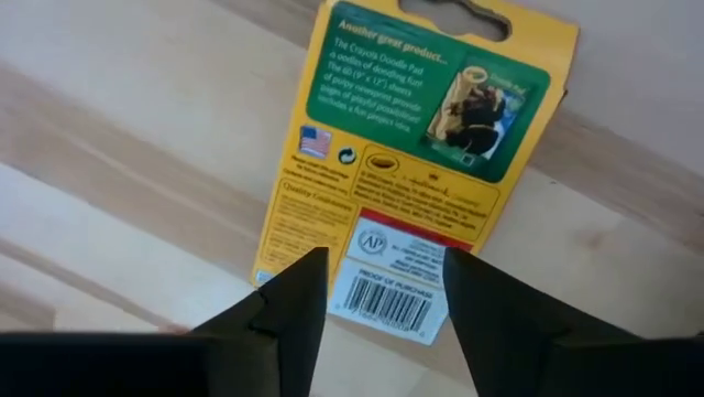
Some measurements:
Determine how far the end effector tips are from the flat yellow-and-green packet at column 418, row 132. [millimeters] The flat yellow-and-green packet at column 418, row 132 is 40 mm away.
